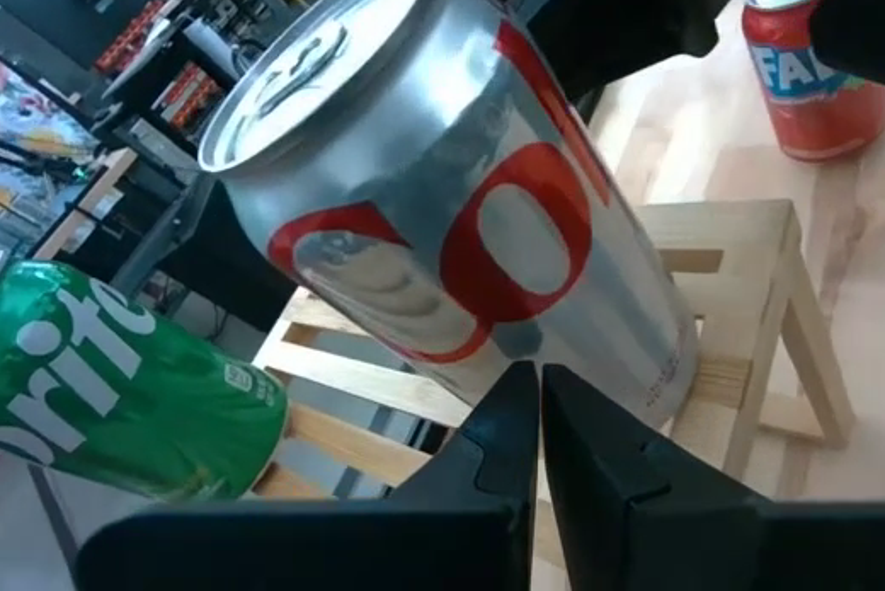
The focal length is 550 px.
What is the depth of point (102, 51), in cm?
251.6
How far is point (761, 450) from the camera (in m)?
0.291
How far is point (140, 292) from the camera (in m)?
2.313
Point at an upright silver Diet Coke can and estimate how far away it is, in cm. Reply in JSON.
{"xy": [451, 234], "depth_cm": 9.0}
